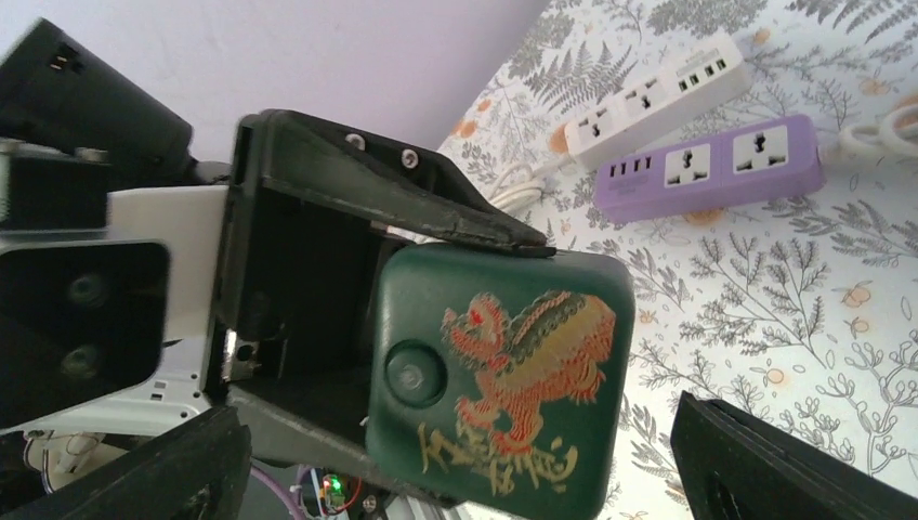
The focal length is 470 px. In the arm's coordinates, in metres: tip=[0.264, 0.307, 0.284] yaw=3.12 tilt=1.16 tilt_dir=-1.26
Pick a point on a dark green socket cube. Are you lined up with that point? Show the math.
Dark green socket cube: at (505, 327)
Where the gripper would land if lowered straight down: (483, 434)
Error right in the image ~ 0.012 m
Error up in the image ~ 0.018 m
Image right, in the arm's axes = (cos(yaw), sin(yaw)) = (cos(3.12), sin(3.12)) = (-1.000, 0.022)
Image up, in the arm's axes = (-sin(yaw), cos(yaw)) = (-0.022, -1.000)
Move = error right * image right + error up * image up = 0.012 * (-1.000, 0.022) + 0.018 * (-0.022, -1.000) = (-0.012, -0.018) m
Target = tip + move = (0.264, 0.307) + (-0.012, -0.018) = (0.252, 0.289) m
Distance to move = sqrt((-0.012)**2 + (-0.018)**2) = 0.022 m
Lined up (within 0.02 m)? 0.022 >= 0.02, so no
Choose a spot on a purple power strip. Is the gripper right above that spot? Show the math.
Purple power strip: at (747, 165)
Where the gripper would land if lowered straight down: (483, 434)
Error right in the image ~ 0.071 m
Error up in the image ~ 0.224 m
Image right, in the arm's axes = (cos(yaw), sin(yaw)) = (cos(3.12), sin(3.12)) = (-1.000, 0.022)
Image up, in the arm's axes = (-sin(yaw), cos(yaw)) = (-0.022, -1.000)
Move = error right * image right + error up * image up = 0.071 * (-1.000, 0.022) + 0.224 * (-0.022, -1.000) = (-0.076, -0.222) m
Target = tip + move = (0.264, 0.307) + (-0.076, -0.222) = (0.188, 0.085) m
Distance to move = sqrt((-0.076)**2 + (-0.222)**2) = 0.235 m
Lined up (within 0.02 m)? 0.235 >= 0.02, so no
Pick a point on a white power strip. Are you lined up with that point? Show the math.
White power strip: at (703, 78)
Where the gripper would land if lowered straight down: (483, 434)
Error right in the image ~ 0.070 m
Error up in the image ~ 0.324 m
Image right, in the arm's axes = (cos(yaw), sin(yaw)) = (cos(3.12), sin(3.12)) = (-1.000, 0.022)
Image up, in the arm's axes = (-sin(yaw), cos(yaw)) = (-0.022, -1.000)
Move = error right * image right + error up * image up = 0.070 * (-1.000, 0.022) + 0.324 * (-0.022, -1.000) = (-0.077, -0.322) m
Target = tip + move = (0.264, 0.307) + (-0.077, -0.322) = (0.187, -0.015) m
Distance to move = sqrt((-0.077)**2 + (-0.322)**2) = 0.331 m
Lined up (within 0.02 m)? 0.331 >= 0.02, so no
